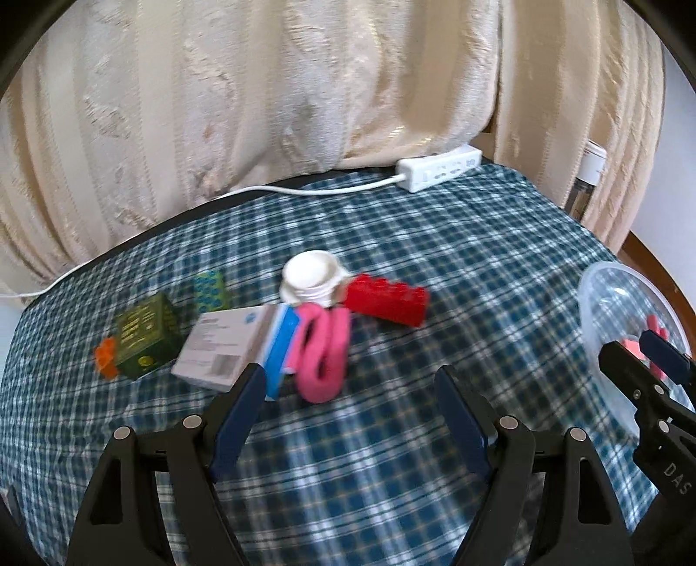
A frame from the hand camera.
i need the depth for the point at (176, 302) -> 24.8 cm
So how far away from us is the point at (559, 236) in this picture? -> 28.5 cm
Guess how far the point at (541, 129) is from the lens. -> 36.6 cm
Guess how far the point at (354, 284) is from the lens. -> 20.7 cm
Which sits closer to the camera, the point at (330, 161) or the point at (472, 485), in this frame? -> the point at (472, 485)
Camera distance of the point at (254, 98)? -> 26.1 cm
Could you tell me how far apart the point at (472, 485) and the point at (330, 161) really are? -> 41.5 cm
